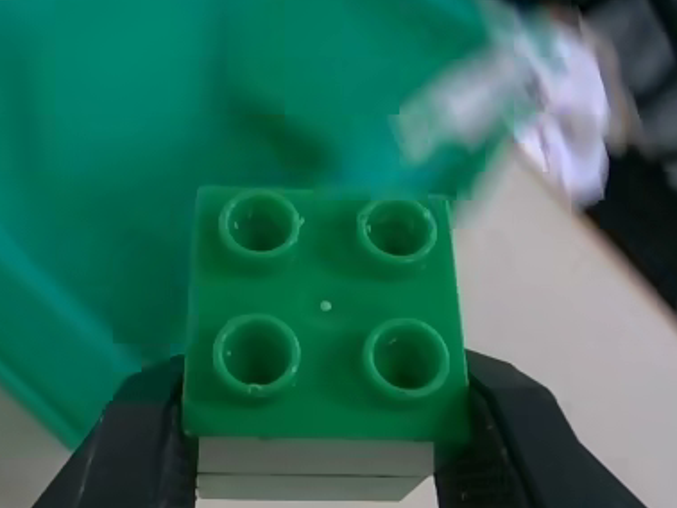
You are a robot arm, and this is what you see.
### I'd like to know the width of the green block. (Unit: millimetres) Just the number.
32

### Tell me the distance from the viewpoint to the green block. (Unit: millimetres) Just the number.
83

